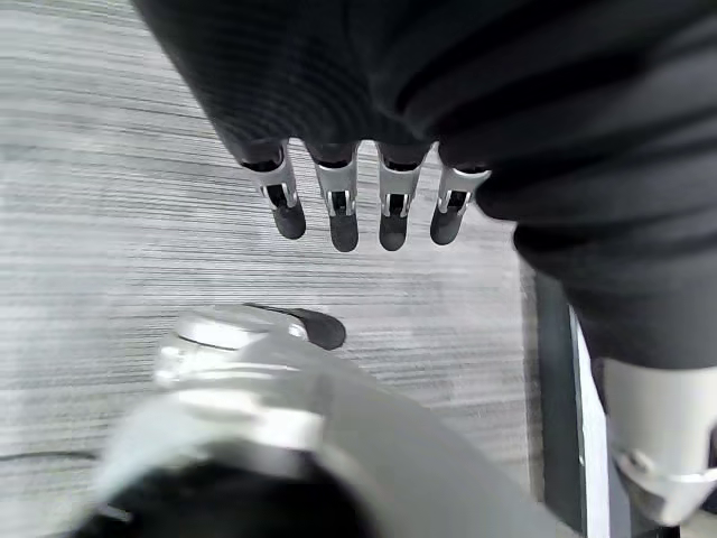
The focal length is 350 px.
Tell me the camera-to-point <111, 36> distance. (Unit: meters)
0.475 m
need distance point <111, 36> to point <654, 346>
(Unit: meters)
0.674 m
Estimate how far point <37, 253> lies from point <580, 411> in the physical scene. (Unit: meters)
0.797 m
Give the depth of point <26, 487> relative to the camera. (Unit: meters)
0.428 m
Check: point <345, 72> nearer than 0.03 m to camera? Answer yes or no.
no
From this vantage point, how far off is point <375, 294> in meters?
0.576 m
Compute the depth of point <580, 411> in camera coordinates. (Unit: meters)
0.556 m
